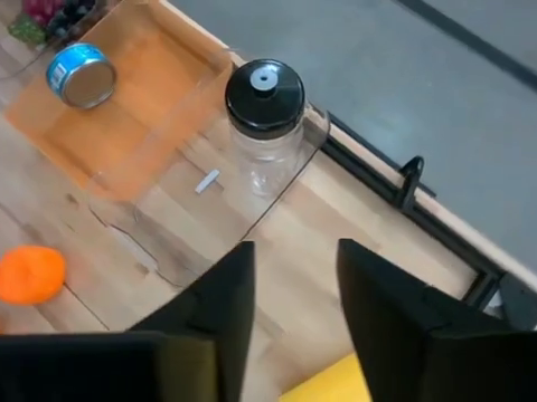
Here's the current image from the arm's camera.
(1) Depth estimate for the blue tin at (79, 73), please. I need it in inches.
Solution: about 18.1 in
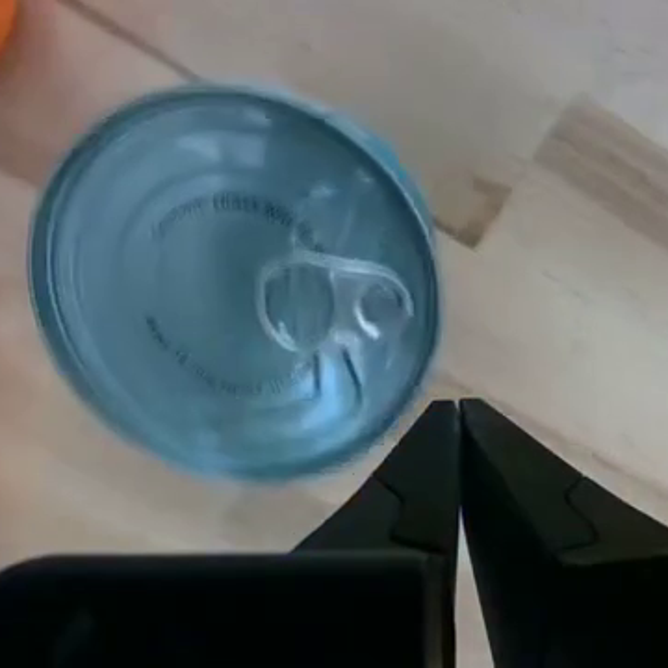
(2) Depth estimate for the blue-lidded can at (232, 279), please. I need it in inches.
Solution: about 4.9 in
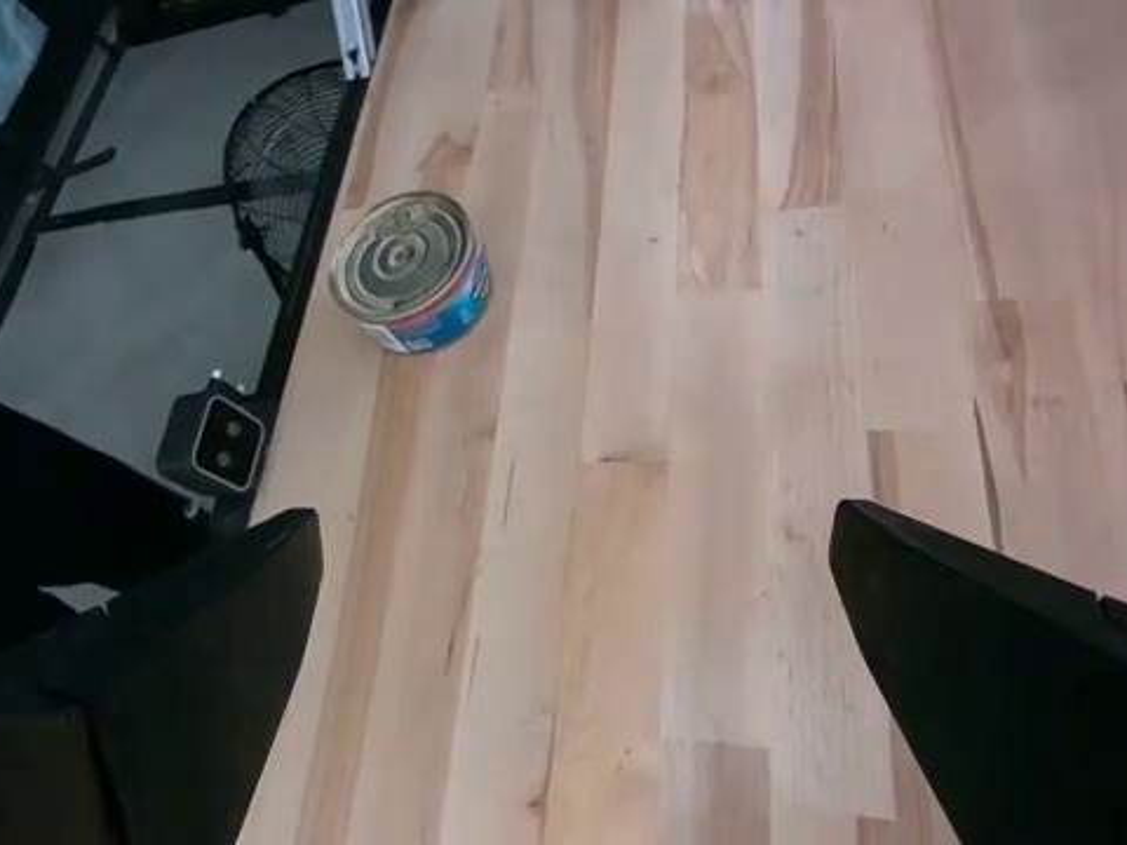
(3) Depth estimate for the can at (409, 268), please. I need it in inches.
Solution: about 16.3 in
